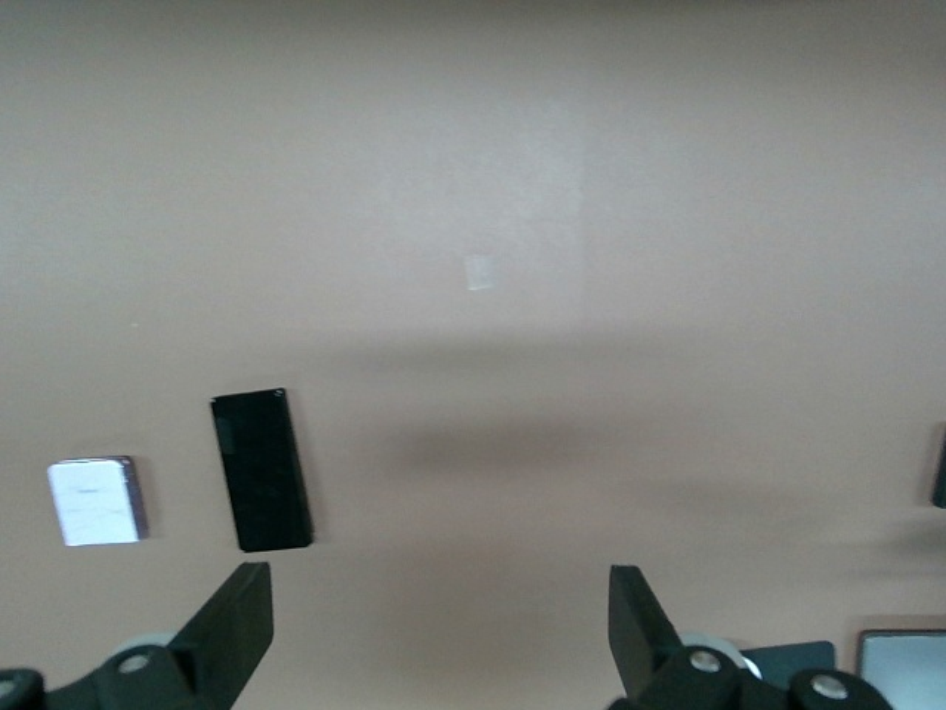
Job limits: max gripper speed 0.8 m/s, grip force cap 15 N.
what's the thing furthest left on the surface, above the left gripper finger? a small white-topped box or block
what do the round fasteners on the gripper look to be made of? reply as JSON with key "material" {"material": "metal"}
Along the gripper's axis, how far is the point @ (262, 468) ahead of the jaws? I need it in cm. 37.8 cm.
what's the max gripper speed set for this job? The max gripper speed is 0.8 m/s.
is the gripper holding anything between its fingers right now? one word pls No
